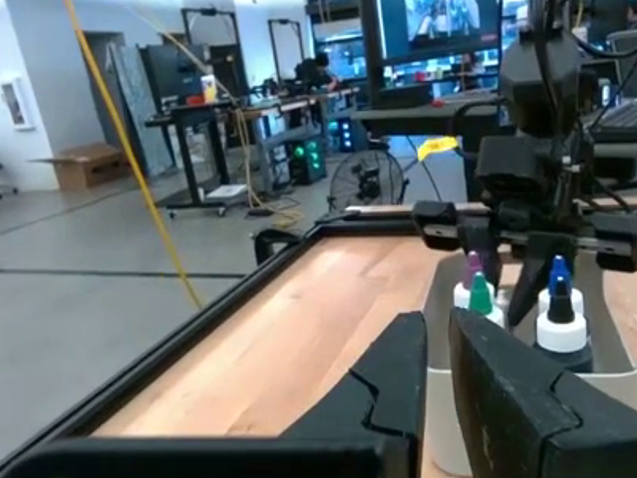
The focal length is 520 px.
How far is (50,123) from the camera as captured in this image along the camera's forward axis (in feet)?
20.321

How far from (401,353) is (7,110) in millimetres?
7102

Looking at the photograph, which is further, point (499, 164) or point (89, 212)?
point (89, 212)

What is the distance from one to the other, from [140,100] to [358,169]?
2.835 m

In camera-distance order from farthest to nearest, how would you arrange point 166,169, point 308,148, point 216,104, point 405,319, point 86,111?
point 86,111, point 166,169, point 308,148, point 216,104, point 405,319

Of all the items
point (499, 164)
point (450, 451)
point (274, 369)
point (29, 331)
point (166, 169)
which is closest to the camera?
point (450, 451)

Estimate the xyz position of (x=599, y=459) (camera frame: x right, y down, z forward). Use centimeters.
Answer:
(2.6, 2.1, 4.5)

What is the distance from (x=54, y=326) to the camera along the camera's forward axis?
2.891 m

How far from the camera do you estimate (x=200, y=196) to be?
5.076 m

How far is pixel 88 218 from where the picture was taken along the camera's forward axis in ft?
17.507

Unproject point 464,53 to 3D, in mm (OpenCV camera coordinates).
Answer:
(438, -558, 1490)

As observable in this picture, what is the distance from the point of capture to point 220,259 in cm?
355.0

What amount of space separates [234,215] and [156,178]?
166.8 cm

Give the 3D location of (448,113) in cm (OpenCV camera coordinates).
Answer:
(29.7, -28.6, 113.9)

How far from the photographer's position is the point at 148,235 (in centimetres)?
439.9

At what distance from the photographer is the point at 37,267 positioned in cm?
398.9

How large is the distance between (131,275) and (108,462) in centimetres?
367.6

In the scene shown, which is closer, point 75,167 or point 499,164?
point 499,164

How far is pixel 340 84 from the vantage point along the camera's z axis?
205.16 inches

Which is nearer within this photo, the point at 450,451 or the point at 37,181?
the point at 450,451

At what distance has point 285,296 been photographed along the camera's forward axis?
643 mm

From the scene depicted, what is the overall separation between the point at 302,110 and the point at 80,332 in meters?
3.229

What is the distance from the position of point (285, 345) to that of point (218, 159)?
4.755 meters
